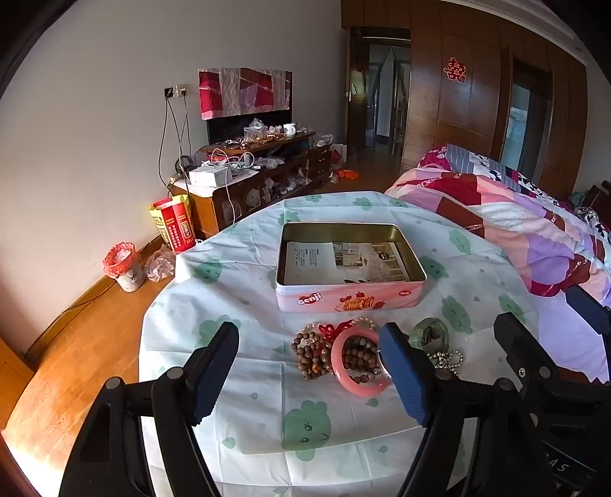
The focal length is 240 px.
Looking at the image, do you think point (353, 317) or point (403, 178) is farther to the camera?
point (403, 178)

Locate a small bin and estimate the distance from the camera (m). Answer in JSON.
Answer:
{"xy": [122, 264], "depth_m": 0.964}

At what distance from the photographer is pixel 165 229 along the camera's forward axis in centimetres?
121.2

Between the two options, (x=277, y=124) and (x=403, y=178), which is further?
(x=277, y=124)

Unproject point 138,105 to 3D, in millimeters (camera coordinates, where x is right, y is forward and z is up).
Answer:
(-979, 850, 912)

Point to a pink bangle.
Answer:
(351, 385)

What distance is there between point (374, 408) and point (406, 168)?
10.890 ft

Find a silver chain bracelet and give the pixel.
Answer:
(447, 359)

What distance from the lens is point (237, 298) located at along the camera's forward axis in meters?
0.30

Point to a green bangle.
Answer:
[432, 333]

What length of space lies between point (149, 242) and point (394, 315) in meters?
1.57

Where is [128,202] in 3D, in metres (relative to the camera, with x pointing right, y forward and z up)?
(-1.085, 1.077, 0.368)

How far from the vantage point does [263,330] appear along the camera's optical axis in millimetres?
264

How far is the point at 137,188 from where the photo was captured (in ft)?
3.60

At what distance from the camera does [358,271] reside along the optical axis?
0.36 meters

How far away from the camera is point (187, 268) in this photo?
12.92 inches

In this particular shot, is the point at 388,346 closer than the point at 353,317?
Yes

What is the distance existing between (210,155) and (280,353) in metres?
1.53

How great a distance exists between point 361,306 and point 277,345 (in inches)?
4.59

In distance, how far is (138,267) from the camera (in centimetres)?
109.2

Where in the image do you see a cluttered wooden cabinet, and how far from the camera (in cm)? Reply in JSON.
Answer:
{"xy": [264, 168], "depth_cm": 139.6}

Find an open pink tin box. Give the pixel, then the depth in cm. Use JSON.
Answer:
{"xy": [346, 298], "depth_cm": 28.4}

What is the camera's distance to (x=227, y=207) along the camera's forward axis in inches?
50.13
